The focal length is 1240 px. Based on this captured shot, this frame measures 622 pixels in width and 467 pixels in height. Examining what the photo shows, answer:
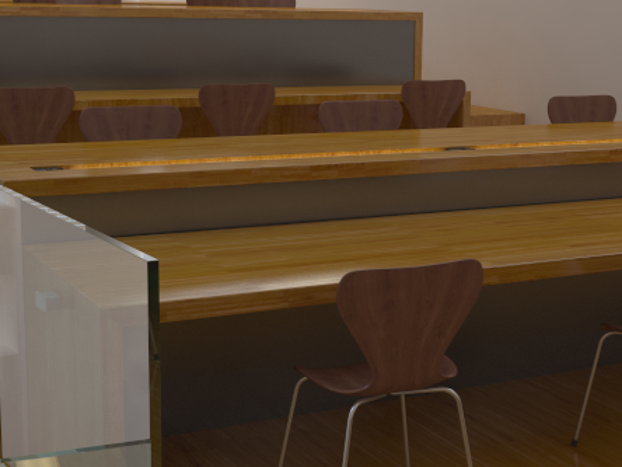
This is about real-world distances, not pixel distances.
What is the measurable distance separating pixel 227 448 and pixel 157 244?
24.9 inches

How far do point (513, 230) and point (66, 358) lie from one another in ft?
4.72

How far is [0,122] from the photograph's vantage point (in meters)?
5.54

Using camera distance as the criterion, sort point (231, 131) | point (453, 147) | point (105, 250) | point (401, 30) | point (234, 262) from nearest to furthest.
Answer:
1. point (105, 250)
2. point (234, 262)
3. point (453, 147)
4. point (231, 131)
5. point (401, 30)

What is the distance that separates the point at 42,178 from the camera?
3.48 metres

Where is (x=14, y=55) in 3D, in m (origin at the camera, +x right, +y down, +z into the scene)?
(-1.44, -0.87, 6.20)

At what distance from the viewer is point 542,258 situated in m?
3.35

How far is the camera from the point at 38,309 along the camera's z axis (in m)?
3.14

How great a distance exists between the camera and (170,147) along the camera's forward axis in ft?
13.7

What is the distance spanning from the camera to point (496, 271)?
325 cm

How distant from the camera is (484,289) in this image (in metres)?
4.14

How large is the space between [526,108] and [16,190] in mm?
4647

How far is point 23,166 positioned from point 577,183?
6.11 ft

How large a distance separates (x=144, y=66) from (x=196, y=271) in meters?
3.49

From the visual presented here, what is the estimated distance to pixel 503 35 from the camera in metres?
7.70

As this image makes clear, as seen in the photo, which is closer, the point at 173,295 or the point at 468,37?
the point at 173,295

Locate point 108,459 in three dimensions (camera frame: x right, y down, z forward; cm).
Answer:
(-40, 45, 254)

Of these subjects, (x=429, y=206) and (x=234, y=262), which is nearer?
(x=234, y=262)

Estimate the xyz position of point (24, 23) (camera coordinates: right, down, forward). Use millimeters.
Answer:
(-1391, -1026, 6189)

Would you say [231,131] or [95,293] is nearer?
[95,293]

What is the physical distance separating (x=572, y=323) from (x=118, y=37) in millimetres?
3098

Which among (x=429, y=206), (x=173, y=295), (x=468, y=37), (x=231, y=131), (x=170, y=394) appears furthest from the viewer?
(x=468, y=37)

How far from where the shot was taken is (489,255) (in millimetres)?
3380
